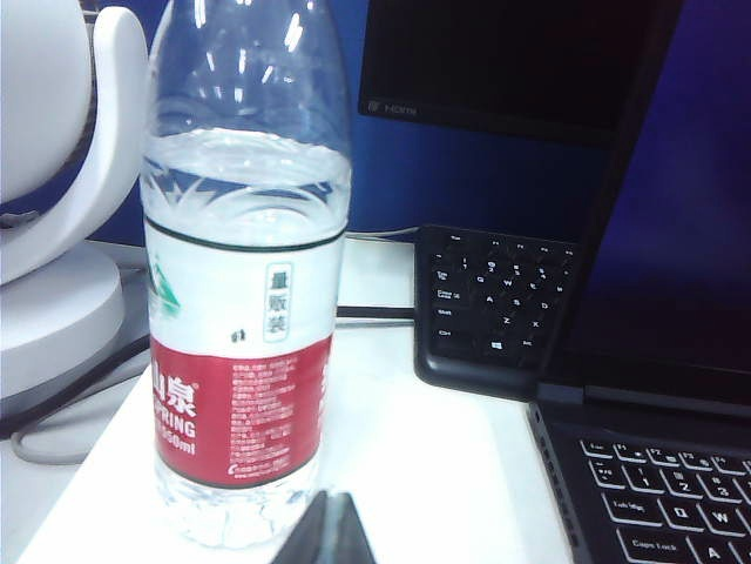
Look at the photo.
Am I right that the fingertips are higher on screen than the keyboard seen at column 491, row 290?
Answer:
No
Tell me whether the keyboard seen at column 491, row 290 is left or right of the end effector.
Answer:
Right
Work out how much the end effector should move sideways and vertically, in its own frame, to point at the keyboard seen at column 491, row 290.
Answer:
7.9cm to the right, 10.2cm down
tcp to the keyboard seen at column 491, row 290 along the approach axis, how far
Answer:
25.2cm
